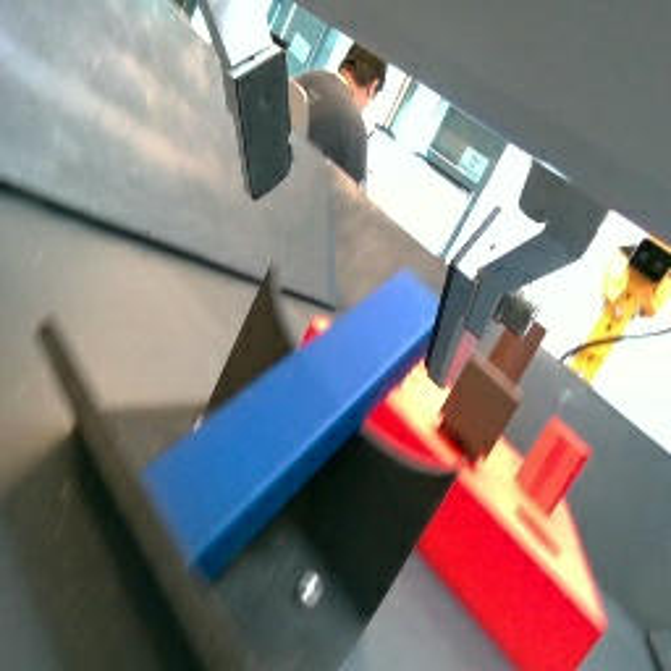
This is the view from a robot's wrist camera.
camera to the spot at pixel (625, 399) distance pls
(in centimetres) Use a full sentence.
The z-distance from the camera to the spot at pixel (625, 399) is 246.6 cm.
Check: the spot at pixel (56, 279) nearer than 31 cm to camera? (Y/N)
Y
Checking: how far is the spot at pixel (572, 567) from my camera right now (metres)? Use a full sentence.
The spot at pixel (572, 567) appears at a camera distance of 0.270 m.
